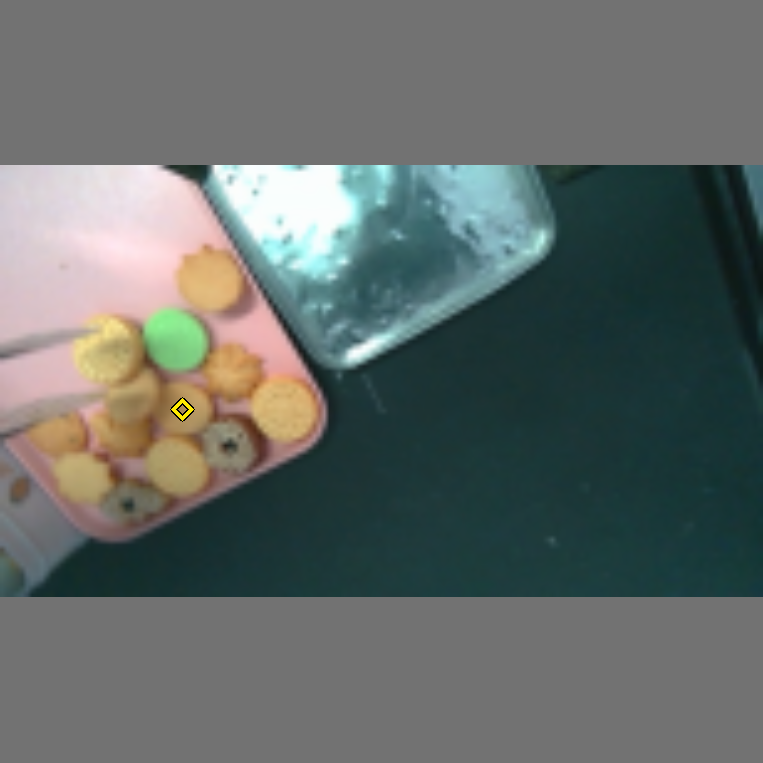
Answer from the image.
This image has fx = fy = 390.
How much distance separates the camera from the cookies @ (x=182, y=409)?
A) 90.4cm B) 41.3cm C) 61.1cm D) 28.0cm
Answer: D
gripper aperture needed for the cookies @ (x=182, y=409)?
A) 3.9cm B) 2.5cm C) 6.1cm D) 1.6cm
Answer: A
